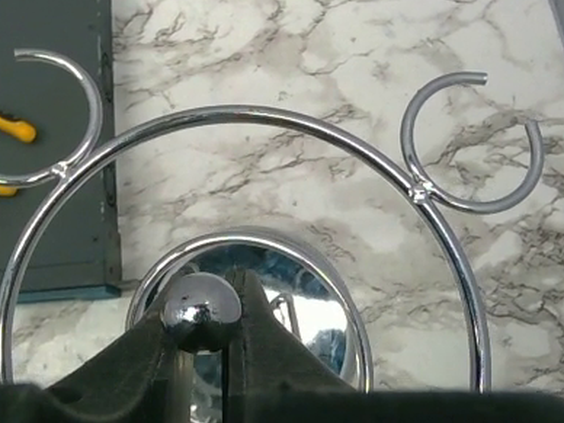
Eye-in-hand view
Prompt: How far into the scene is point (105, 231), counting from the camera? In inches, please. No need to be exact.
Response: Roughly 14 inches.

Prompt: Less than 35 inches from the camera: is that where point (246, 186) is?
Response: Yes.

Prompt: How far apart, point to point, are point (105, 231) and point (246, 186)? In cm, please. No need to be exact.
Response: Roughly 11 centimeters.

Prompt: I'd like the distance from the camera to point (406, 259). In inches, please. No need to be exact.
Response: Roughly 16 inches.

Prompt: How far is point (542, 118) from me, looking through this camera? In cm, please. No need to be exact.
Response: Roughly 44 centimeters.

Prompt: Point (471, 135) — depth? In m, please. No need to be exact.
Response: Roughly 0.44 meters.

